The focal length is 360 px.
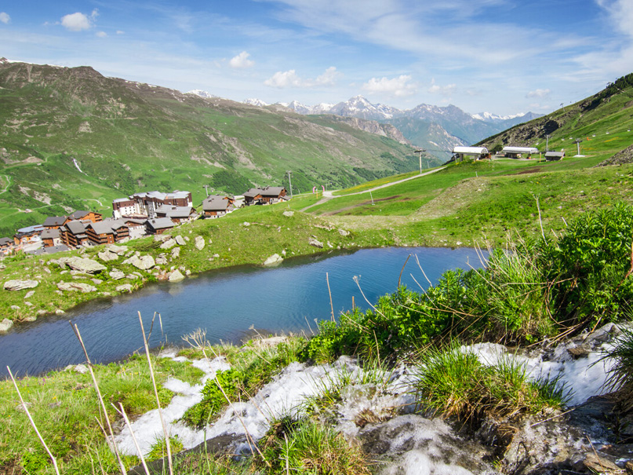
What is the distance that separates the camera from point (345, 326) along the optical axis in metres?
9.47

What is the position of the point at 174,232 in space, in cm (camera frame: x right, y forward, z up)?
(-1675, 4691, 68)

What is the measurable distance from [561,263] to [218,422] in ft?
27.1

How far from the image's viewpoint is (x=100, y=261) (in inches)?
1639

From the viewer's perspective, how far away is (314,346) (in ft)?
30.7

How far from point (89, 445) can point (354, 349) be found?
6.77m

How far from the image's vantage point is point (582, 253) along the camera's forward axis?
6.24 metres

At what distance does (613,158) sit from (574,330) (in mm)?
57353

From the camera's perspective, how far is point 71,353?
2746 centimetres

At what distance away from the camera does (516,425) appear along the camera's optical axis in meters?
4.41

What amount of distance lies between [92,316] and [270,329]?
54.5ft

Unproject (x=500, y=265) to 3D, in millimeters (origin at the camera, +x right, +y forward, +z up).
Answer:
(3990, 7319, -614)

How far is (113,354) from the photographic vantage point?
85.1 feet

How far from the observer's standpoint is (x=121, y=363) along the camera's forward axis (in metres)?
23.1

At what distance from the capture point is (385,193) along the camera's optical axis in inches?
2907

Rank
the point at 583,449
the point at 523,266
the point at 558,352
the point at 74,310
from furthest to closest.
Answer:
the point at 74,310 > the point at 523,266 > the point at 558,352 > the point at 583,449

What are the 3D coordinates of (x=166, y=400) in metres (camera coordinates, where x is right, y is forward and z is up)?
(-4.75, 12.91, -5.30)

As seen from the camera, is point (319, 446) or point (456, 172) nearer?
point (319, 446)

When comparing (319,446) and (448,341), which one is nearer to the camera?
(319,446)

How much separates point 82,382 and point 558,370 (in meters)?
17.8

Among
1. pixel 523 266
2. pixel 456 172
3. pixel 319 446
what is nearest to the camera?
pixel 319 446

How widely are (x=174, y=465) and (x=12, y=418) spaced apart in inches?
342

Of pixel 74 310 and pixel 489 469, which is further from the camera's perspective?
pixel 74 310
